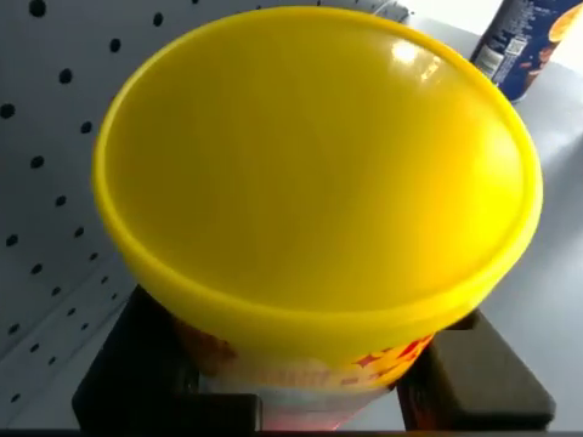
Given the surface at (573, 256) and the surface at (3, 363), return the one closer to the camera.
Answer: surface at (3, 363)
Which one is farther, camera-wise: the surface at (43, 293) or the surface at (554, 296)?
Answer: surface at (554, 296)
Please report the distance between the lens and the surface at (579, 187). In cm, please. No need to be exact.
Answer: 37
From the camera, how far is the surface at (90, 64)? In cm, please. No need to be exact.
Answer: 17
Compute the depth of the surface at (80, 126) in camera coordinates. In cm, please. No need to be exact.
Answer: 18
